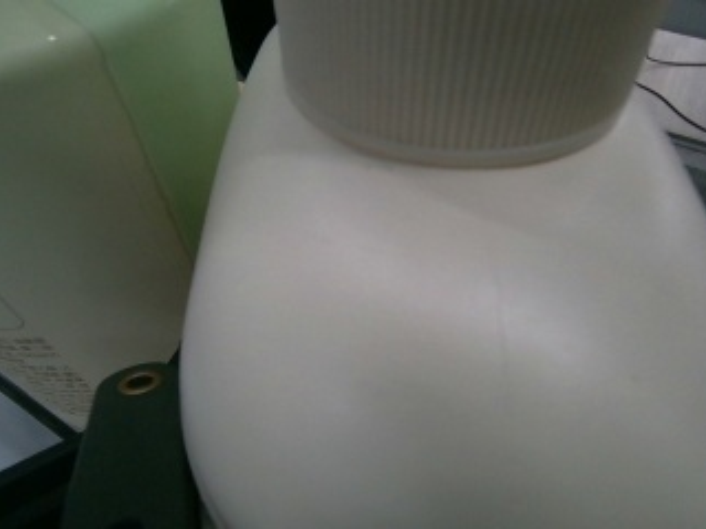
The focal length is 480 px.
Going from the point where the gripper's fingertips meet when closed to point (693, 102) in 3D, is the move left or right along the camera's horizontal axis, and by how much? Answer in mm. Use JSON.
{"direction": "right", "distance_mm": 1059}

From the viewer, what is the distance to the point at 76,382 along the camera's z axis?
0.099m

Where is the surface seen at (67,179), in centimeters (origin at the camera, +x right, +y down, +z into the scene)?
(-4.2, -1.2, 7.0)

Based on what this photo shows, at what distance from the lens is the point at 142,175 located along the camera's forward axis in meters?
0.076

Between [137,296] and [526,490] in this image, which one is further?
[137,296]

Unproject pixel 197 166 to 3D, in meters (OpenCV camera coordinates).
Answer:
(-0.025, -0.016, 0.079)

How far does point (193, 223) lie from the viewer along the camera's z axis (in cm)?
8.4

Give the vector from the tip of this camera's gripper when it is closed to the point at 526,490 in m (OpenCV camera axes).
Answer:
(0.009, 0.019, -0.059)

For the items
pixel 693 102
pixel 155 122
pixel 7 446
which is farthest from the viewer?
pixel 693 102

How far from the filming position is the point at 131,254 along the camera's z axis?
0.085m

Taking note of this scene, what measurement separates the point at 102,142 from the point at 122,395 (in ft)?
0.126

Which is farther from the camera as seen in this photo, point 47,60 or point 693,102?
point 693,102

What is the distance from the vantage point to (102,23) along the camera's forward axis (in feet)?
0.204

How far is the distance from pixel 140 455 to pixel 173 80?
5.4cm

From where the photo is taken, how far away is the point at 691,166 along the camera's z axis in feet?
4.219

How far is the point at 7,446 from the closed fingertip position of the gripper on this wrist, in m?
0.205

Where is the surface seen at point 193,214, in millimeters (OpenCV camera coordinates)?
(-27, -9, 83)

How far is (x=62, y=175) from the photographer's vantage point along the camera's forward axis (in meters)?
0.069

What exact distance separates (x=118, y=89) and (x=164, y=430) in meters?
0.048

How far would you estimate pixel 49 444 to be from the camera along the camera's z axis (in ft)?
0.695

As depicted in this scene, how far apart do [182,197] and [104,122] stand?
1.6 cm

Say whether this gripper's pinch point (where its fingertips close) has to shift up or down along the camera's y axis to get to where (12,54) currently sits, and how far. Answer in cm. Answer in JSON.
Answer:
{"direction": "up", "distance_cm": 3.2}

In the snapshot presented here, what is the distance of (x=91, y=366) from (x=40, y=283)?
0.022 meters

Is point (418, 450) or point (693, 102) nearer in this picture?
point (418, 450)

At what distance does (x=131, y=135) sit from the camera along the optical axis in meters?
0.071

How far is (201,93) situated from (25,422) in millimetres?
212

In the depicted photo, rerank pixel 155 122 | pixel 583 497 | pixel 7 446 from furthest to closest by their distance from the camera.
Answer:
pixel 7 446 > pixel 155 122 > pixel 583 497
